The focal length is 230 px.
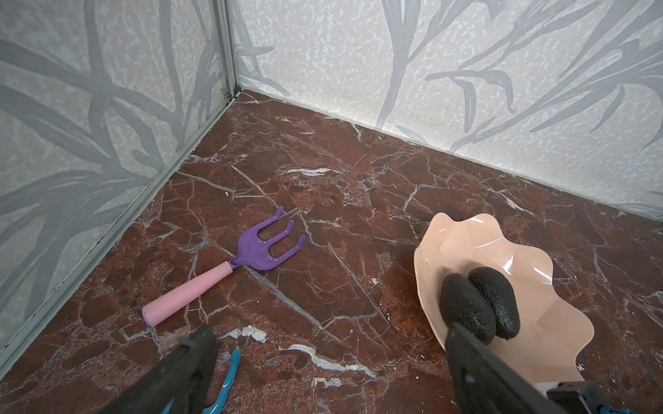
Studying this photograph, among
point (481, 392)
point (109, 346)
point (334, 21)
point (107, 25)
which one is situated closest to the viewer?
point (481, 392)

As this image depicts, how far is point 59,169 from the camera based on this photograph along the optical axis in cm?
29.0

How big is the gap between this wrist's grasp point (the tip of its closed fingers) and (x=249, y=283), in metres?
0.261

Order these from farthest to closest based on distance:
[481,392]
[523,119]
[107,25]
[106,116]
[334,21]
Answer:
[523,119], [334,21], [106,116], [107,25], [481,392]

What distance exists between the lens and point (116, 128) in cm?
34.7

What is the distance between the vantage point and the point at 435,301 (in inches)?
13.38

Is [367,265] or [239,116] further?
[239,116]

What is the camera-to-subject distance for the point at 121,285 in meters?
0.293

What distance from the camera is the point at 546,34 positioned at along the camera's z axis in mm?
416

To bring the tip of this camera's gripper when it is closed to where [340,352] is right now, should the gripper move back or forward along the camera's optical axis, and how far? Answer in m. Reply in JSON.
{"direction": "forward", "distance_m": 0.206}

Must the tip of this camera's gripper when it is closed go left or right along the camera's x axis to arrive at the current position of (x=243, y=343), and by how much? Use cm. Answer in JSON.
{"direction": "left", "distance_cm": 10.5}

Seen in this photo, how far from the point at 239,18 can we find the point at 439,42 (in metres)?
0.416

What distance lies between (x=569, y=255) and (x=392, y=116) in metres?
0.463

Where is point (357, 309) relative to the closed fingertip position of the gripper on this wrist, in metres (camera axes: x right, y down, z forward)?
(0.041, 0.088, 0.238)

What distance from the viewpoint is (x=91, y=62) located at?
29.3cm

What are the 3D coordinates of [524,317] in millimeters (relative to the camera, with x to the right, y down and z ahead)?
(297, 159, 354)

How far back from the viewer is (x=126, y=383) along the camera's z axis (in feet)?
0.806

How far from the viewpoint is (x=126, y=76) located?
34.2 centimetres

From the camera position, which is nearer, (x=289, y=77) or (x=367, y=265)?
(x=367, y=265)

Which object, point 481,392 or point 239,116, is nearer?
point 481,392

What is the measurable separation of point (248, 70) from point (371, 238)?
0.486 m

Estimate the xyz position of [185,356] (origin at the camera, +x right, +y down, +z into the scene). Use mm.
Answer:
(-48, 47, 76)

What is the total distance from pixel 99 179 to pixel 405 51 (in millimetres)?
577

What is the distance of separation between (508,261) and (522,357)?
0.436 ft

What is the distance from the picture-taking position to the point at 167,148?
0.455m

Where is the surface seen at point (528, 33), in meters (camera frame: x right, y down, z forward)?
(0.361, -0.293, 0.421)

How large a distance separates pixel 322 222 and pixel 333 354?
18.5cm
